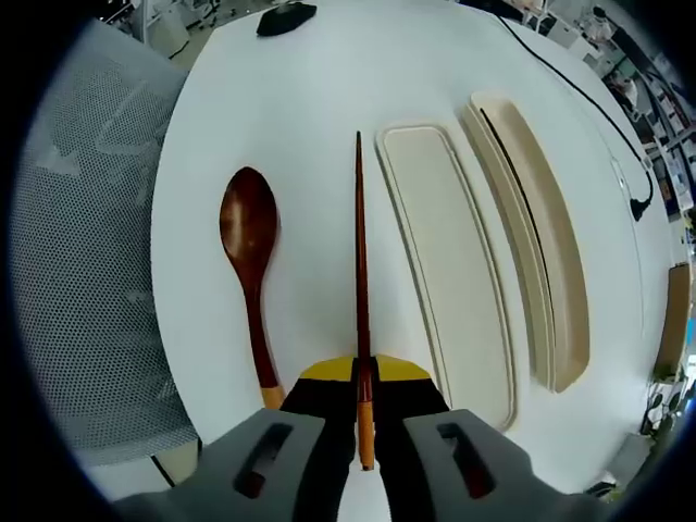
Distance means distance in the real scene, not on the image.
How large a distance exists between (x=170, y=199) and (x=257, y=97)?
0.375ft

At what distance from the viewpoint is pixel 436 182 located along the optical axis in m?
0.138

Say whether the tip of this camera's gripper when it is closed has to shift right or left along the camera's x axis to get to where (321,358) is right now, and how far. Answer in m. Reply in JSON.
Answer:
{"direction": "left", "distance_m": 0.033}

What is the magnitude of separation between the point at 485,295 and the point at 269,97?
22.4 cm

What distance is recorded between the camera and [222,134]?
0.475 feet

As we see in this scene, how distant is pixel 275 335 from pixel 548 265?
0.184m

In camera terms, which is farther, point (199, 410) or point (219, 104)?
point (219, 104)

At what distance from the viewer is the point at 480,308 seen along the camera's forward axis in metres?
0.124

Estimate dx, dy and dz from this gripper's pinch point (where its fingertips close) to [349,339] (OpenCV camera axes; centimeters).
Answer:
(-1.8, -0.7, -0.7)

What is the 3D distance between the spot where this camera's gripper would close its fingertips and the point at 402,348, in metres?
0.015

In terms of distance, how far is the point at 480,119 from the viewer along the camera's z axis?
0.133 m

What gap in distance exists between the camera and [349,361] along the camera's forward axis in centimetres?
9.7

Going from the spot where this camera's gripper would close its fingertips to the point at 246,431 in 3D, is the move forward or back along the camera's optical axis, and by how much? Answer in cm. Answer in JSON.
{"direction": "back", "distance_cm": 8.2}

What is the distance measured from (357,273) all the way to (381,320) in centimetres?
2.9

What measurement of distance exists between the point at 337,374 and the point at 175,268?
0.134 m

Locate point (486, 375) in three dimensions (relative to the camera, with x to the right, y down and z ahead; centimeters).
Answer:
(8.1, 7.9, 11.6)

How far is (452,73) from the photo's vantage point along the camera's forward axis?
0.165 metres

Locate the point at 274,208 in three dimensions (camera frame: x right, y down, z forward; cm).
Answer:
(-5.1, -2.7, 12.8)

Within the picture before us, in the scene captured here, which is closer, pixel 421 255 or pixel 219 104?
pixel 421 255

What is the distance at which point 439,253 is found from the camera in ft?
0.425

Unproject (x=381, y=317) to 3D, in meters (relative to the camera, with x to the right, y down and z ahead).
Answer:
(0.011, 0.035, 0.123)

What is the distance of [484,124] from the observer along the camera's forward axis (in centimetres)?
13.1

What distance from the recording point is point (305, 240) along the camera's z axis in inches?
5.12

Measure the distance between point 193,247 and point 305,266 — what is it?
8.5cm

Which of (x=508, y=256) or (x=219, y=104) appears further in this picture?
(x=219, y=104)
